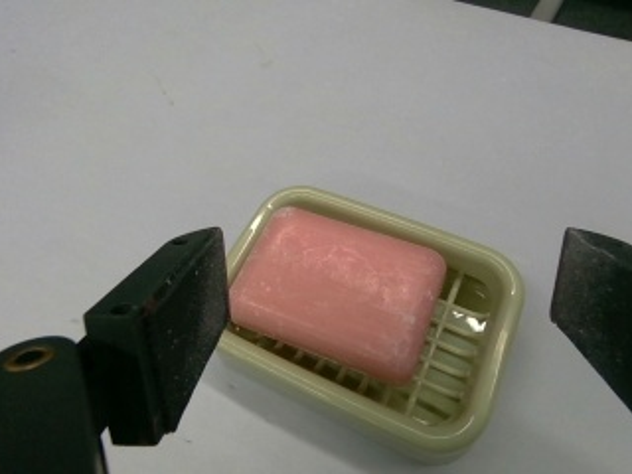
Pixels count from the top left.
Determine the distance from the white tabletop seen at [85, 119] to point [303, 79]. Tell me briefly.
Just about 148 millimetres.
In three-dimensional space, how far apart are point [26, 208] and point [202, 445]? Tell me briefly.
Just about 181 millimetres.
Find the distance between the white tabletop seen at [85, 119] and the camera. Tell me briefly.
301 millimetres from the camera.
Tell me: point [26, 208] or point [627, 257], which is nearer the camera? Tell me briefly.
Point [627, 257] is closer to the camera.
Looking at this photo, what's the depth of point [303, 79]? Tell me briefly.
Around 293 millimetres.
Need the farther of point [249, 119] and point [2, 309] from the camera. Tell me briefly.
Probably point [249, 119].
